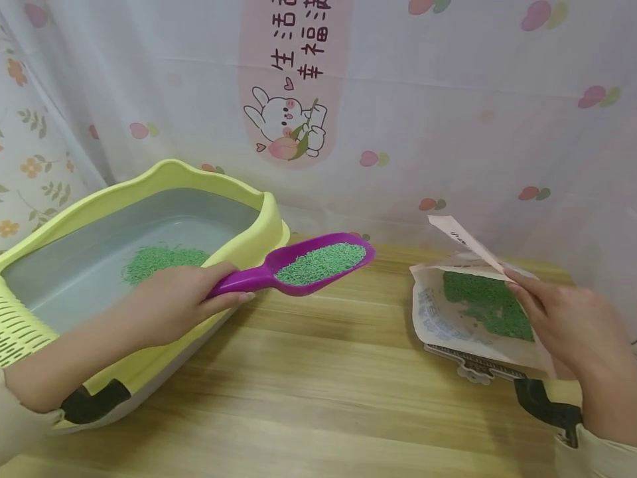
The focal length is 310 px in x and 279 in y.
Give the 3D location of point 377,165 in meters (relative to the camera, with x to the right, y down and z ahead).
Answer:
(0.105, -0.146, 0.565)

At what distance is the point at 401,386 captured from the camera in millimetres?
458

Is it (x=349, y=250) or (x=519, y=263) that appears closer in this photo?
(x=349, y=250)

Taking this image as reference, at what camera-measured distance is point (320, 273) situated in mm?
381

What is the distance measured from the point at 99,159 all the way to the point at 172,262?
0.979 feet

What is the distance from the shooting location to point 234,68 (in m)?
0.48

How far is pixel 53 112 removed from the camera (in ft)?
1.65

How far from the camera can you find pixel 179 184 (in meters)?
0.58

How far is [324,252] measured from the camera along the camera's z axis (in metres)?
0.40

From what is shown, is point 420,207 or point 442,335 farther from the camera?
point 420,207

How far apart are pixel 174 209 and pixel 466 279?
59.2cm

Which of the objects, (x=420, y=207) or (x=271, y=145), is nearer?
(x=271, y=145)

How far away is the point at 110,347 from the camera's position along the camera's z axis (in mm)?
239

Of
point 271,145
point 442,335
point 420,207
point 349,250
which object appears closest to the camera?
point 349,250

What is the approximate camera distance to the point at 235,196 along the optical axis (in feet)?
2.00

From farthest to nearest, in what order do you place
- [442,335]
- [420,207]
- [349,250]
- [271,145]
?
[420,207] > [271,145] > [442,335] > [349,250]

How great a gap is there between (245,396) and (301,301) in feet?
0.64

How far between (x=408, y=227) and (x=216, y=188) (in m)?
0.40

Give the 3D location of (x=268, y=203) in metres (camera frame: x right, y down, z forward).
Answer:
(-0.082, -0.063, 0.501)

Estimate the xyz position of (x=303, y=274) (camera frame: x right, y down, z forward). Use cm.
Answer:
(-1.9, 4.9, 38.6)

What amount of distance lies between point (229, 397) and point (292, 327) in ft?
0.47

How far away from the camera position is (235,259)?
0.44m

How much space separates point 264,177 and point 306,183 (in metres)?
0.08
